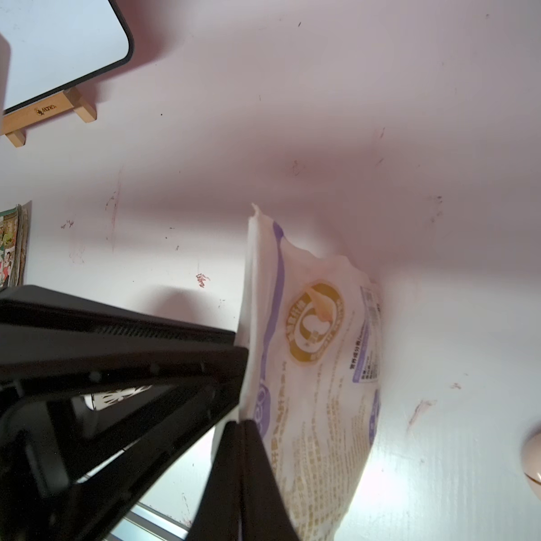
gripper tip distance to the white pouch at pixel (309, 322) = 2.1 in.
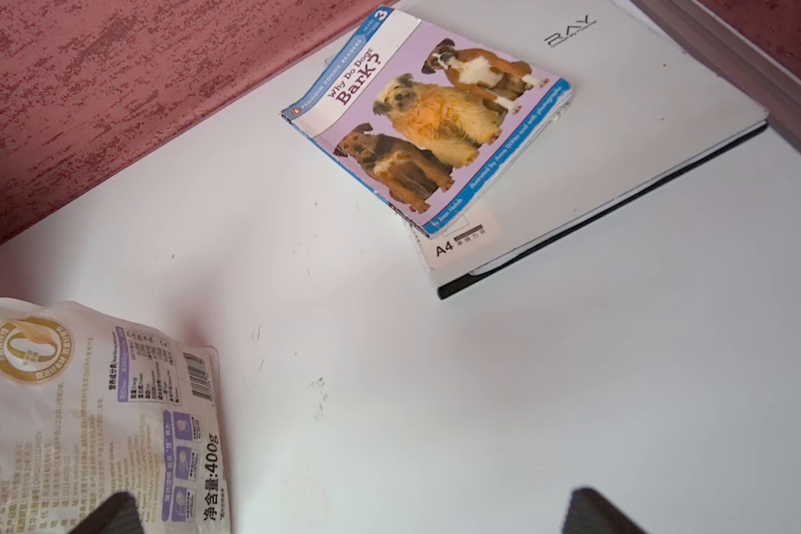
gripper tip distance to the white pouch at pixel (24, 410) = 9.7 in.
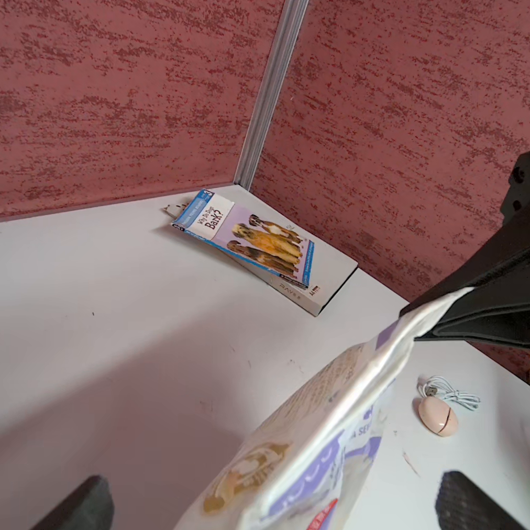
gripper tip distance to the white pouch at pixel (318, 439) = 1.0 in.
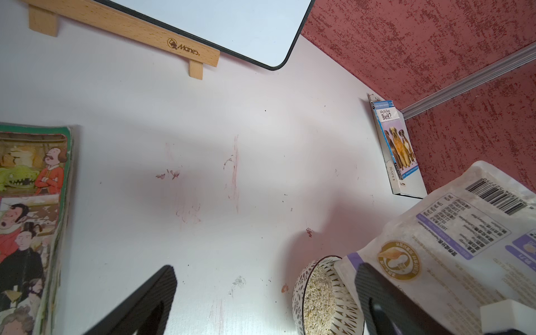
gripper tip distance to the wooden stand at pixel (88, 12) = 10.7 in.
